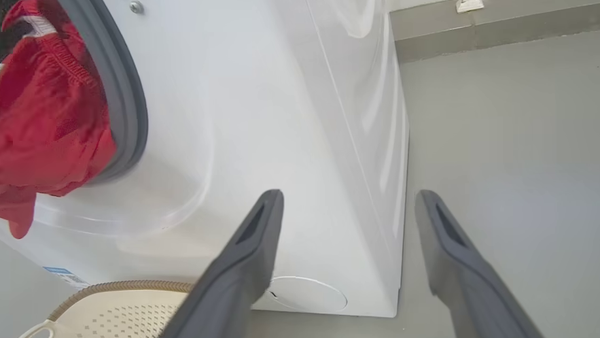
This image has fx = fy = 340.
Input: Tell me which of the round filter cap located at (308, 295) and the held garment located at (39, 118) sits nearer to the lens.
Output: The held garment, I think.
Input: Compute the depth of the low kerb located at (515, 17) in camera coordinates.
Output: 74.5 cm.
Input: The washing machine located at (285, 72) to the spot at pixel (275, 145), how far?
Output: Around 6.5 cm, point to point.
